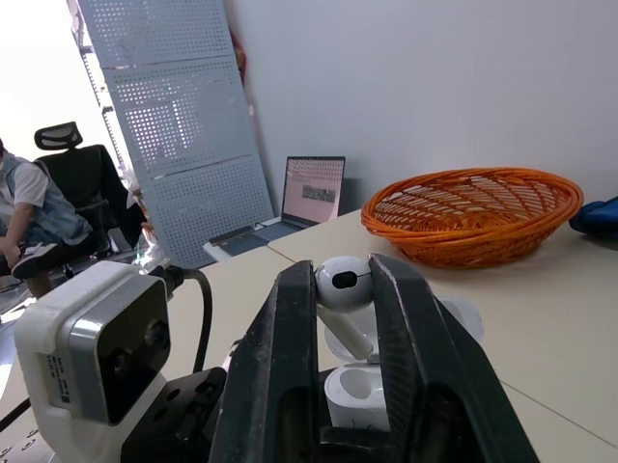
- estimated 3D distance, the spot at pixel (136, 178) to the white earbud at (344, 290) (inches): 61.5
- closer: the spot at pixel (108, 54) or the white earbud at (344, 290): white earbud at (344, 290)
- the spot at pixel (355, 175) or the spot at pixel (407, 346) in front: spot at pixel (407, 346)
- nearer of the spot at pixel (305, 207) and the spot at pixel (234, 60): spot at pixel (305, 207)
- nearer to lens (the spot at pixel (382, 192) / the spot at pixel (136, 178)): spot at pixel (382, 192)
- distance the spot at pixel (305, 207) to the spot at pixel (382, 192) (inches): 21.9
- dist the spot at pixel (355, 175) to the spot at pixel (108, 54) (inches): 40.3
